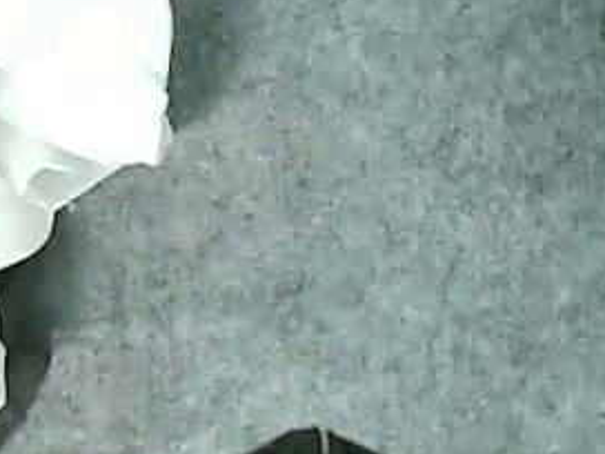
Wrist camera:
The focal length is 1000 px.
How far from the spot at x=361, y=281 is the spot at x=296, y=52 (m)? 0.058
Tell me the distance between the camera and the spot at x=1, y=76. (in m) 0.201
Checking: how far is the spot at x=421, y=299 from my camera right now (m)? 0.247
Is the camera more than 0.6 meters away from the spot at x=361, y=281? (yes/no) No.
